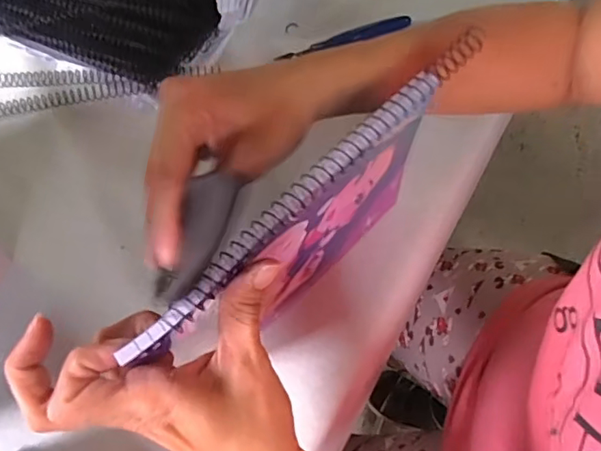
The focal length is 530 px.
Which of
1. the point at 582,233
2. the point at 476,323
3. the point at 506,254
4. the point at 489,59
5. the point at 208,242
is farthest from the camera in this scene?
the point at 582,233

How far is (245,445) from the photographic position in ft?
0.74

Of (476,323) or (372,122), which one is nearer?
(372,122)

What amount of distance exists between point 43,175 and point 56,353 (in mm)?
146

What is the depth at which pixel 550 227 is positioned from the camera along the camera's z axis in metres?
1.24

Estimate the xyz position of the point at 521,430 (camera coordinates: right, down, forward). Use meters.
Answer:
(0.158, 0.146, 0.378)

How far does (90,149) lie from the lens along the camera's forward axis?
42.7cm

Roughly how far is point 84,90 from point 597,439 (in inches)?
16.91

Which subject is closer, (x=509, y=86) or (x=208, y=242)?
(x=208, y=242)

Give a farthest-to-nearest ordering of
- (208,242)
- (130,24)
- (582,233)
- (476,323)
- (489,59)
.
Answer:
(582,233) → (476,323) → (130,24) → (489,59) → (208,242)

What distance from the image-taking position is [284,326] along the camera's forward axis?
0.35 m

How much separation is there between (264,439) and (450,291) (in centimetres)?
34.9

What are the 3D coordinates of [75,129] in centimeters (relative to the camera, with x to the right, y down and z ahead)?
(-18.4, -7.9, 43.3)

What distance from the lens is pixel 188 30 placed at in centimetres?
44.1

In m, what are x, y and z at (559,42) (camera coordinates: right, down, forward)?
(0.157, -0.111, 0.320)

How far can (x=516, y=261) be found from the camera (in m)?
0.54

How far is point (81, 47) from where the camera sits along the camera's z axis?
459 mm

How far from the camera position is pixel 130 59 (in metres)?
0.46

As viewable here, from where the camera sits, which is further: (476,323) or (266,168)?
(476,323)

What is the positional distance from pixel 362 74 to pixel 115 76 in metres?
0.25

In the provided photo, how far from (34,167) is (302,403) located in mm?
283

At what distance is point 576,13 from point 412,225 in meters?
0.17

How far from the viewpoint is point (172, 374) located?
22.2 centimetres
